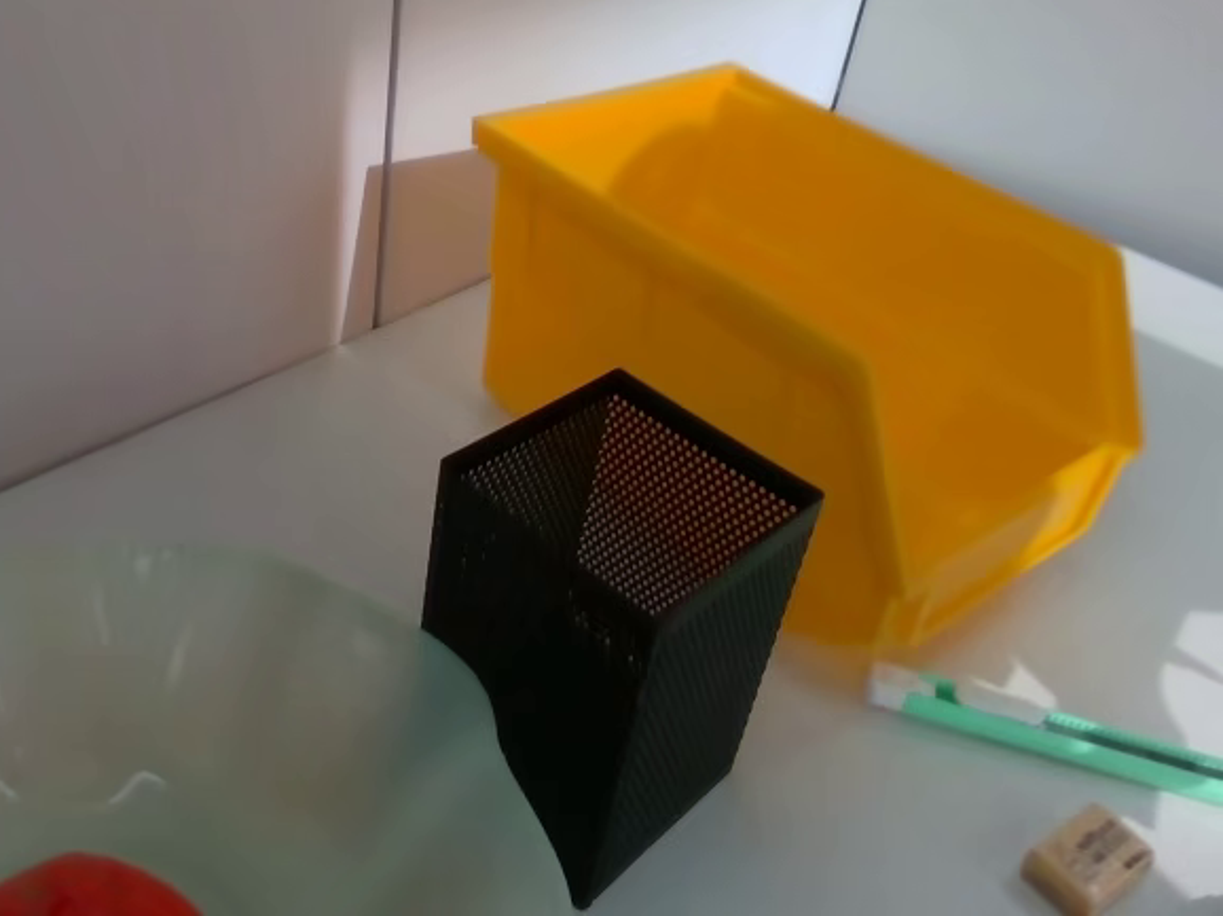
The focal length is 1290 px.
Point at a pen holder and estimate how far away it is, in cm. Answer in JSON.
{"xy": [621, 623], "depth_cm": 29.4}
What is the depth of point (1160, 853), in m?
0.38
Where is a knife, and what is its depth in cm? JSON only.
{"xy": [1054, 733], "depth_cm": 40.9}
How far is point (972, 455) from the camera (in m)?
0.48
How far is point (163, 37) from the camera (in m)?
0.41
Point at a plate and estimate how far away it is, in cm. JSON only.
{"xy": [295, 665], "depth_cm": 35.2}
